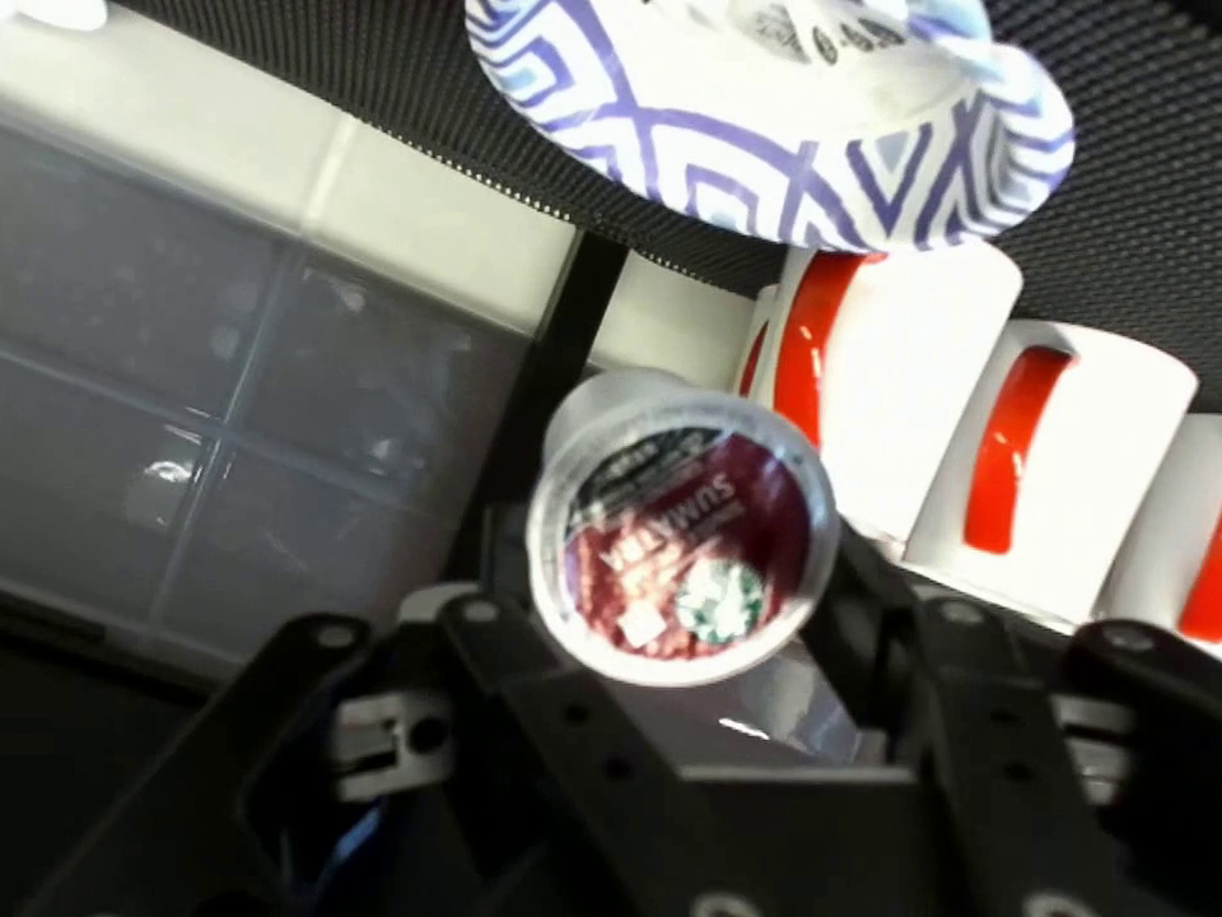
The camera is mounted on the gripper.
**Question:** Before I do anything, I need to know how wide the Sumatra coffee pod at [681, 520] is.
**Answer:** Side to side, the width of the Sumatra coffee pod at [681, 520] is about 49 mm.

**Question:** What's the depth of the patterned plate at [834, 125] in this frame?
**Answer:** Seen from the camera, the patterned plate at [834, 125] lies at a depth of 275 mm.

